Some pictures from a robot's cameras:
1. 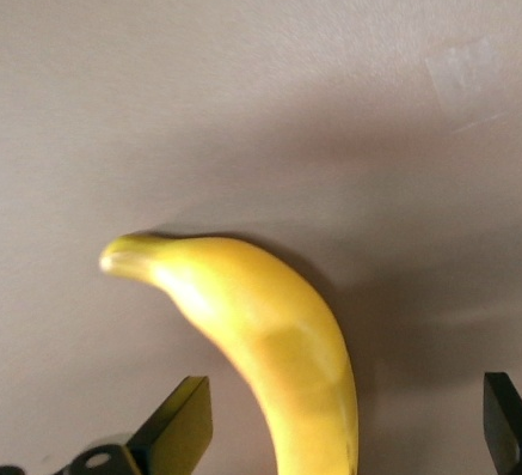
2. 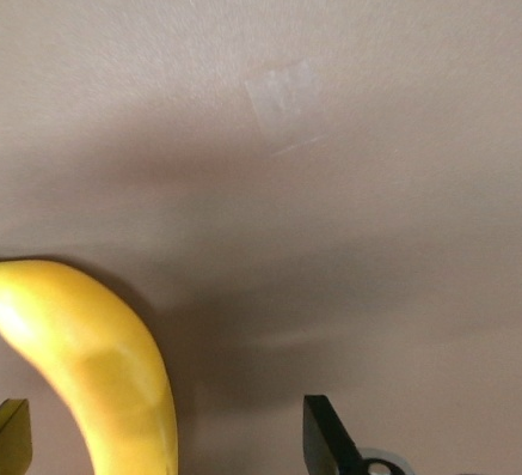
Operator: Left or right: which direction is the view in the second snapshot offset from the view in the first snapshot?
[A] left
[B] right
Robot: B
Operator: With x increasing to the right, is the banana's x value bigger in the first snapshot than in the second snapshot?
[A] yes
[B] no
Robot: A
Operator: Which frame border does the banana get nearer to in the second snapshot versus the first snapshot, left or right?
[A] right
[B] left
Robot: B
